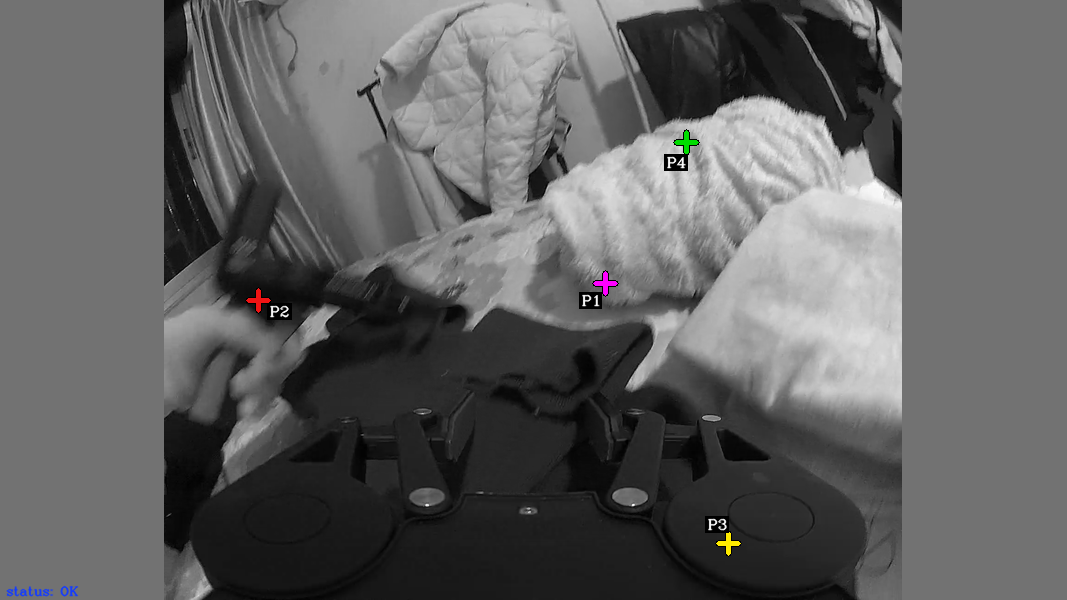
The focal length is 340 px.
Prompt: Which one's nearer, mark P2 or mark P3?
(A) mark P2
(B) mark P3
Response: (B)

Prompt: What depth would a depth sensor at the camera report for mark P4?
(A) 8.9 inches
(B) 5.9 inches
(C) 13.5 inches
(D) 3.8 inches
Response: (A)

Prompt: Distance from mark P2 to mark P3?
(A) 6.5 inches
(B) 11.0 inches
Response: (B)

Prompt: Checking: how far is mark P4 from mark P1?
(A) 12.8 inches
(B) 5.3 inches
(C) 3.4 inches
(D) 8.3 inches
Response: (B)

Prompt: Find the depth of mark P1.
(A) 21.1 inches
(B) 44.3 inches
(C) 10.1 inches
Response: (C)

